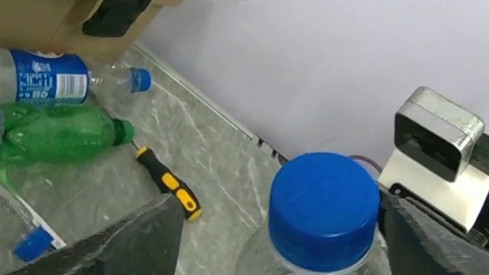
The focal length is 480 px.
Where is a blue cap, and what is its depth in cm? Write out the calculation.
Location: (325, 190)
Edge pixels: (318, 271), (329, 153)
Span in pixels = √((329 − 318)² + (271 − 153)²) = 119 px
Actual span ≈ 3.3 cm
Depth = focal length × actual span / span in pixels = 480 × 3.3 / 119 = 13.3 cm
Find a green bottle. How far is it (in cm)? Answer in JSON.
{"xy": [67, 133], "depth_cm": 47.6}
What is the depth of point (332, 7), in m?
0.659
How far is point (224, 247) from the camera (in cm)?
59.7
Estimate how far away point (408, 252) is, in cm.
11.5
